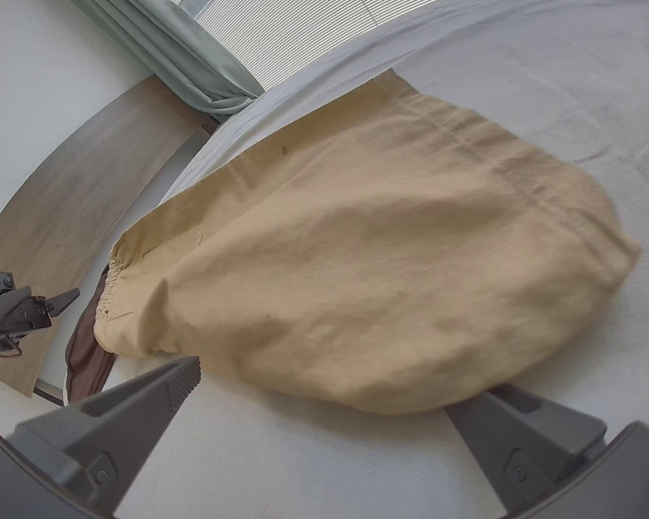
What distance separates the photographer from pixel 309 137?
0.214m

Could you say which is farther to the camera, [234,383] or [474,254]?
[234,383]

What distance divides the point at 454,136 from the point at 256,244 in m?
0.120

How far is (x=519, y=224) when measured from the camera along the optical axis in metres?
0.072

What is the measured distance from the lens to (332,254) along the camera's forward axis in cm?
9.7

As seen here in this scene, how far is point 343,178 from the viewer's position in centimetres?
14.2

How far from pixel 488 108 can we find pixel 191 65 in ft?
4.189

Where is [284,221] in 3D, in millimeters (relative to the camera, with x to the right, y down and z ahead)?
(-19, -18, 112)

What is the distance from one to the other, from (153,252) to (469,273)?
359 mm

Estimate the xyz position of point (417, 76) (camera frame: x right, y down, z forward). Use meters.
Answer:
(0.103, -0.192, 0.201)

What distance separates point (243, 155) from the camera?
0.235 m

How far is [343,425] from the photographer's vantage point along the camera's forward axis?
0.283 ft

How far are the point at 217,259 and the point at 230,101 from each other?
121.6 centimetres

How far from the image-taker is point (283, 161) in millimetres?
226

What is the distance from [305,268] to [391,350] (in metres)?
0.047

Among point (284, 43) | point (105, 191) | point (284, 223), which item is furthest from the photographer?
point (284, 43)

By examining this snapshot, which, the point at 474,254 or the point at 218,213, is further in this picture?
the point at 218,213

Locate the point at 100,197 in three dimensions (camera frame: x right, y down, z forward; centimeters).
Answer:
(-84.1, -21.9, 64.0)

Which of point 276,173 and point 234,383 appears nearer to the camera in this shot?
point 234,383

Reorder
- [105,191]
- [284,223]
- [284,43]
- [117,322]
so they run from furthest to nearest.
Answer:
[284,43] > [105,191] > [117,322] > [284,223]

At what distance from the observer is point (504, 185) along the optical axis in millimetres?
79

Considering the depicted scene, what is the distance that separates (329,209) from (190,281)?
8.7cm

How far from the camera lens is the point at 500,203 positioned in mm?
77
